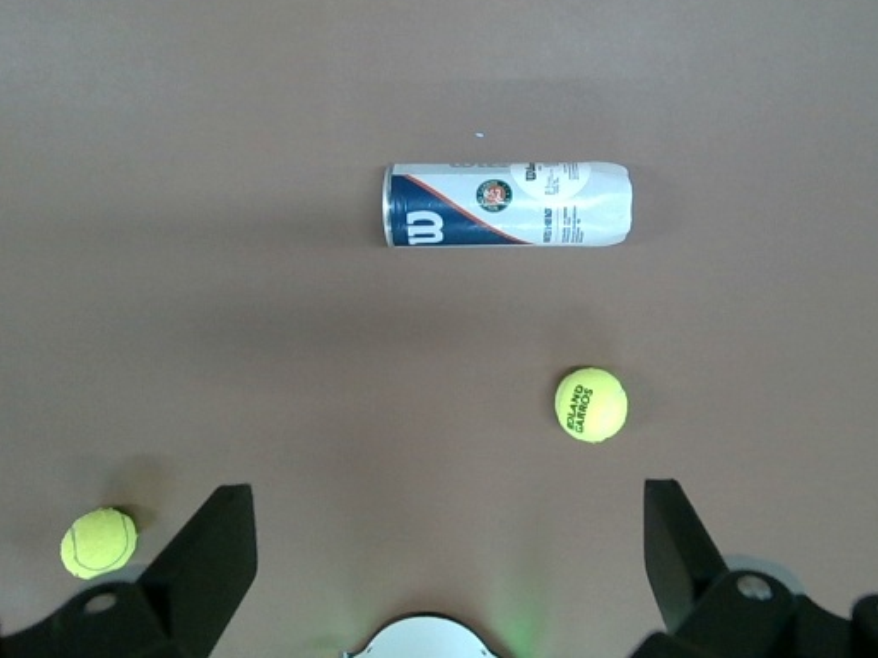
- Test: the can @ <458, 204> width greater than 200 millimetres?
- nope
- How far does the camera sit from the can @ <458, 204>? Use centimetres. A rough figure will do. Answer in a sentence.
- The camera is separated from the can @ <458, 204> by 55 centimetres.
